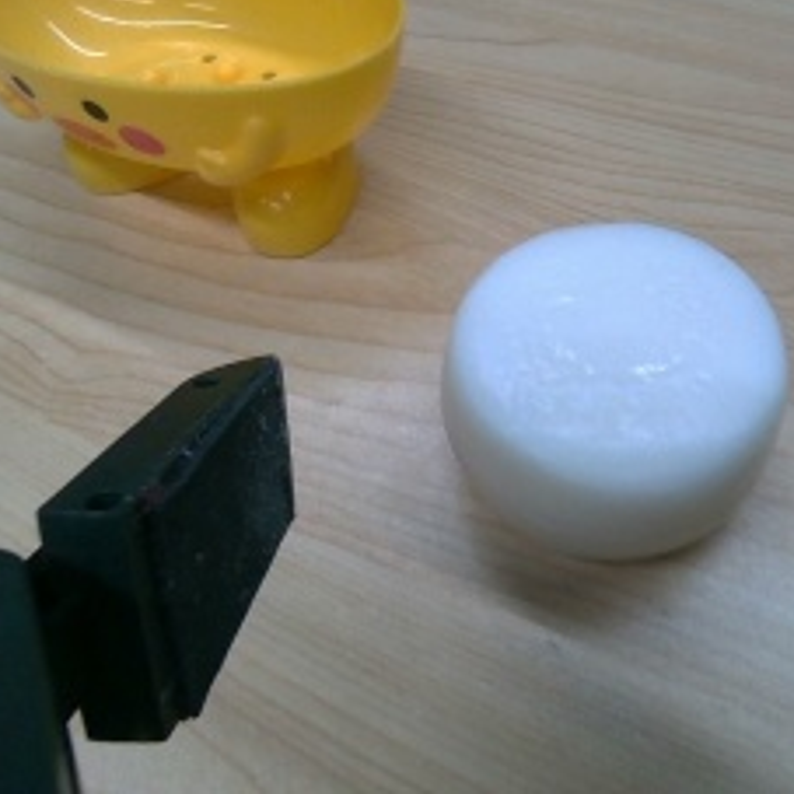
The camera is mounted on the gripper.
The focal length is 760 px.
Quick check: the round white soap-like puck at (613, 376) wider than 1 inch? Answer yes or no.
Yes.

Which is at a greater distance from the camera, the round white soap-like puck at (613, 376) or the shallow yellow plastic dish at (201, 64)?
The shallow yellow plastic dish.

